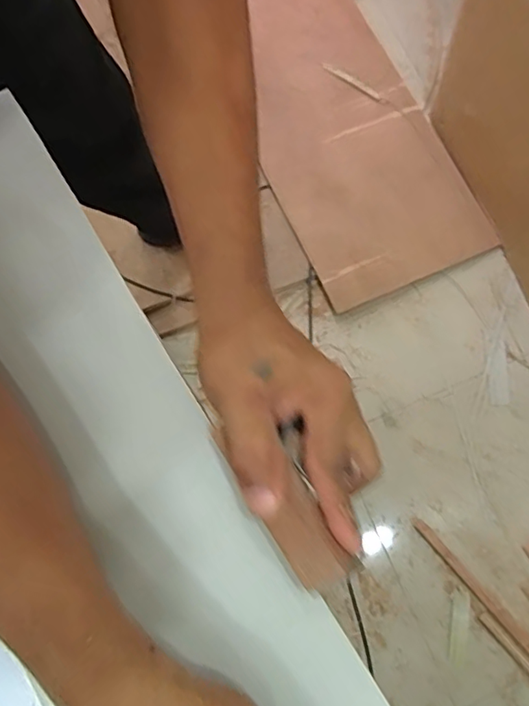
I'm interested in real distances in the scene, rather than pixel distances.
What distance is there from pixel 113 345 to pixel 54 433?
2.44 inches

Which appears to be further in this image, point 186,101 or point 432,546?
point 432,546

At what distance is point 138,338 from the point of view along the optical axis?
324 mm

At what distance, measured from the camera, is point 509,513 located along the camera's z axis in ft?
3.365

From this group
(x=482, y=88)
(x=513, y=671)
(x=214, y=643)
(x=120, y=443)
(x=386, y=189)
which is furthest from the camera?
(x=386, y=189)

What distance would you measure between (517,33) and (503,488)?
2.878ft

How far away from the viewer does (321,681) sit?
246mm

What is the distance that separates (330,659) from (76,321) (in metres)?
0.245

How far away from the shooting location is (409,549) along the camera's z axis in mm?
1024

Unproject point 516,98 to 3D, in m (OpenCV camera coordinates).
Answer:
(0.499, -0.492, 1.045)

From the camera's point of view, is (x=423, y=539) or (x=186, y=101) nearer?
(x=186, y=101)

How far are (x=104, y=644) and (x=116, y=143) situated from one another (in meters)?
0.654

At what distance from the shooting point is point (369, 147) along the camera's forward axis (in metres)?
1.386

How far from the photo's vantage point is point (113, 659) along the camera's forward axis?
0.678ft

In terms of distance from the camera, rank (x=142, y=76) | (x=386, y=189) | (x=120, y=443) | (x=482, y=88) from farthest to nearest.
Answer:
(x=386, y=189) > (x=482, y=88) > (x=142, y=76) > (x=120, y=443)

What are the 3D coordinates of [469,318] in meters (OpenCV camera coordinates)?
(0.490, -0.076, 1.209)

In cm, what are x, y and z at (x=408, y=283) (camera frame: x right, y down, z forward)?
(35.1, -16.2, 124.8)

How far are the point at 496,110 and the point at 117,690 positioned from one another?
4.104 feet

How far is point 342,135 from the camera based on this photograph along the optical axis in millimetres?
1401

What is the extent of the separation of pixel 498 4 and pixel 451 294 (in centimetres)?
55.4

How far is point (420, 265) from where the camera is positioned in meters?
1.259

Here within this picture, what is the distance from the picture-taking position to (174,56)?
0.324m

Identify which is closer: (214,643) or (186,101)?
(214,643)
